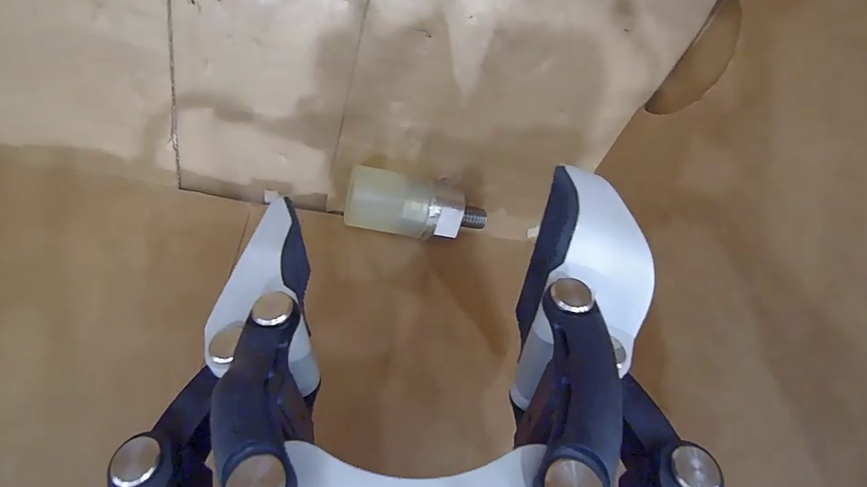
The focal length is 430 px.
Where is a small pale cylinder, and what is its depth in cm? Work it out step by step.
Location: (392, 206)
Edges: (347, 193), (485, 222)
Size in the image = √((485 − 347)² + (222 − 193)²) = 141 px
Actual size ≈ 6.1 cm
Distance from the camera = focal length × actual size ÷ size in the image = 430 × 6.1 ÷ 141 = 18.6 cm
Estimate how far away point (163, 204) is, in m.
0.167
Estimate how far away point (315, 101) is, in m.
0.153
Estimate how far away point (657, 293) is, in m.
0.143
